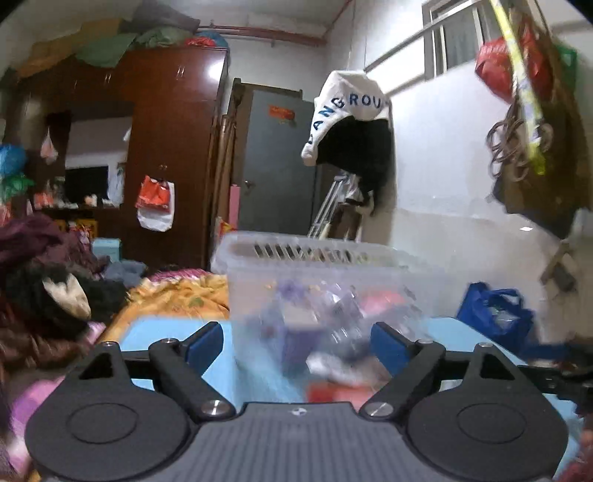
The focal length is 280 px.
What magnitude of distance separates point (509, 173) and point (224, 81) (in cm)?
272.1

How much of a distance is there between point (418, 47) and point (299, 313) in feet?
5.182

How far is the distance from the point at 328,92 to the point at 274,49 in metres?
2.046

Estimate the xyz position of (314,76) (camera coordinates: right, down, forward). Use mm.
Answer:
(209, -2134, 2642)

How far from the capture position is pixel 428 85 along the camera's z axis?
1.030m

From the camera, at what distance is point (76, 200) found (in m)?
2.134

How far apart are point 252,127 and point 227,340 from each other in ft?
8.577

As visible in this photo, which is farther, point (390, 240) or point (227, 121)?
point (227, 121)

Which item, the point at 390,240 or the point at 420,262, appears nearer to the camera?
the point at 420,262

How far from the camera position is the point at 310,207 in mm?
2861

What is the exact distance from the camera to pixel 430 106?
1047 millimetres

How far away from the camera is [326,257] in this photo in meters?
0.437

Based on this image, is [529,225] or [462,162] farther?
[462,162]

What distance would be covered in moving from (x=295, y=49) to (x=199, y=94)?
1.397 metres

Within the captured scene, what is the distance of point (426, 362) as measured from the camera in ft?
0.266

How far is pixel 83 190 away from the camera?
7.065ft

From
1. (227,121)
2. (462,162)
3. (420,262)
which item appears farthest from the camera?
(227,121)

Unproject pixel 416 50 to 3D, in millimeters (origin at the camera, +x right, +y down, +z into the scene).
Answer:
(654, -1158, 1059)

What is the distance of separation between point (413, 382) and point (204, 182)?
2.450 meters

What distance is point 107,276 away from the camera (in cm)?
114.2

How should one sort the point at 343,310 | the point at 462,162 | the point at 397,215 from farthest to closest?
1. the point at 397,215
2. the point at 462,162
3. the point at 343,310

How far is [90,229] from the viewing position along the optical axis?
2.025 metres

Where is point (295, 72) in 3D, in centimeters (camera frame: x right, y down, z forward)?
(-0.8, -216.7, 259.3)
